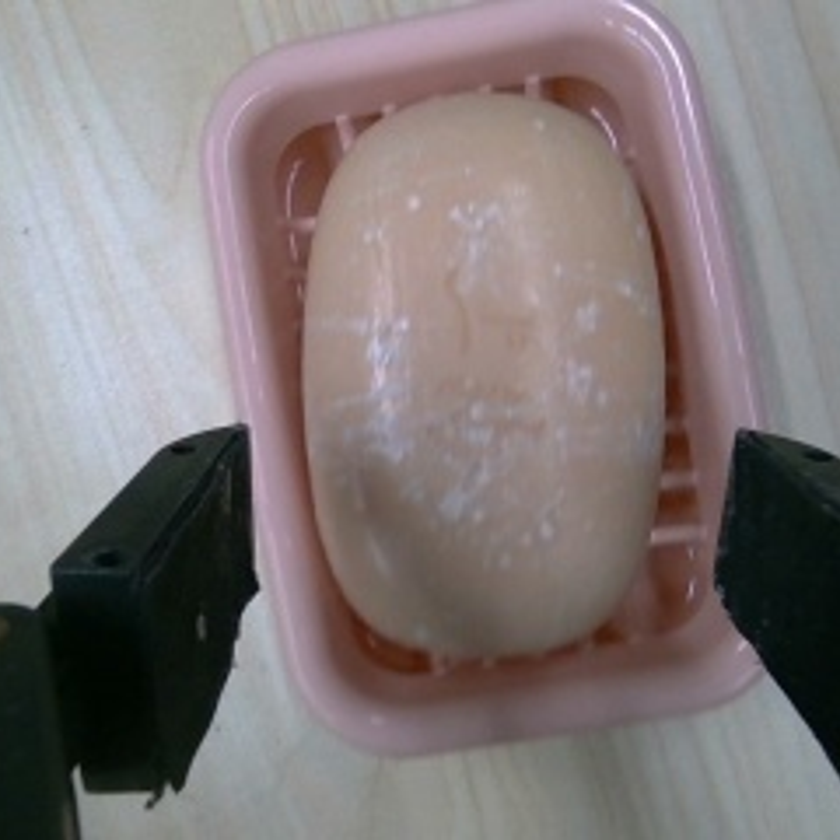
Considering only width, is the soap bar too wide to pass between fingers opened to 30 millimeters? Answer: yes
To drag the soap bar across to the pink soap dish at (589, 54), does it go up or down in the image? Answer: up
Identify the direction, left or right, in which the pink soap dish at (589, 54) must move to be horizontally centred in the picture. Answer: left
